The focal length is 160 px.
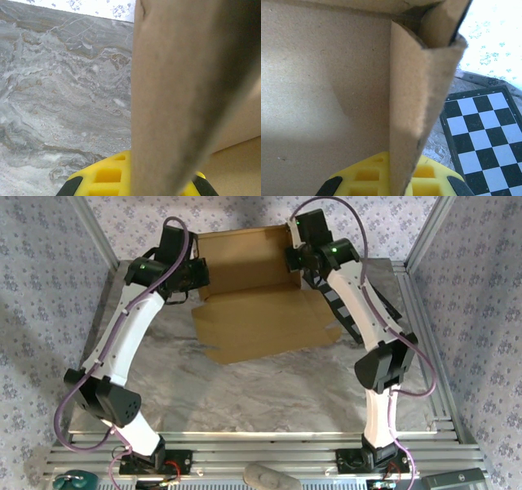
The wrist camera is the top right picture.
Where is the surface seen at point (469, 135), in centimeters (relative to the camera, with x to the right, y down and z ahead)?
(17.2, 8.2, 35.3)

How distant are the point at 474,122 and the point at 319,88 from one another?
0.356 m

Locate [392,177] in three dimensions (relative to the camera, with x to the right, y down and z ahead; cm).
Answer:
(0.0, 3.1, 6.3)

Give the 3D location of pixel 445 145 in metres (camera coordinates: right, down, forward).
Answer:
(0.129, 0.114, 0.382)

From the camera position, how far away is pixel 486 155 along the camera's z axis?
337 millimetres

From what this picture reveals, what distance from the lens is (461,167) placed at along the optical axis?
32.8cm

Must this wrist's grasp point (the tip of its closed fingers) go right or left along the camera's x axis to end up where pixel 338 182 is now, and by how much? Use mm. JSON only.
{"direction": "left", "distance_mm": 21}

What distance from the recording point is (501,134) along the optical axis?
0.355 m

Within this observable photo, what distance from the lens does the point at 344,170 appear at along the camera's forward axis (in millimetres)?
69

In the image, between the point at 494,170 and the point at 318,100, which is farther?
the point at 494,170

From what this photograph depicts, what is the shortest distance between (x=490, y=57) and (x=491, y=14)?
0.111 metres

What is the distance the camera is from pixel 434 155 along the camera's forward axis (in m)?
0.372

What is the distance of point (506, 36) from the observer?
0.305 m

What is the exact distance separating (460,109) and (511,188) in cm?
18.1

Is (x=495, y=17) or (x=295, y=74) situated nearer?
(x=295, y=74)

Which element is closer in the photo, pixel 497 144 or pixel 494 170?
pixel 494 170

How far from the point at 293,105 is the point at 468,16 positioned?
1.061 feet

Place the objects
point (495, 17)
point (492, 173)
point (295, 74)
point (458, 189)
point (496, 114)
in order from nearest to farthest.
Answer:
point (458, 189) → point (295, 74) → point (495, 17) → point (492, 173) → point (496, 114)

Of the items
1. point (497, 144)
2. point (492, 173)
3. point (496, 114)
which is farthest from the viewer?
point (496, 114)

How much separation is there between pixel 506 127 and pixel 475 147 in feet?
0.297

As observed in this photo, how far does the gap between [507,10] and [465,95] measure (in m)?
0.188

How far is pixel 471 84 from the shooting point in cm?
45.0

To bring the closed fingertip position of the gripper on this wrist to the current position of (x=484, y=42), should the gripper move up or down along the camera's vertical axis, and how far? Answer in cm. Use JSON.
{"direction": "up", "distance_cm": 15.3}

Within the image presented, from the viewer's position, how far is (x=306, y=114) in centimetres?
11.7

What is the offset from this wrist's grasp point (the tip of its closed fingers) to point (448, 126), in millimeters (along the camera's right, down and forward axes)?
(127, 29, 269)

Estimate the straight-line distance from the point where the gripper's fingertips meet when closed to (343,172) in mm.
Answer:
34

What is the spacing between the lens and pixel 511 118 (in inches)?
14.57
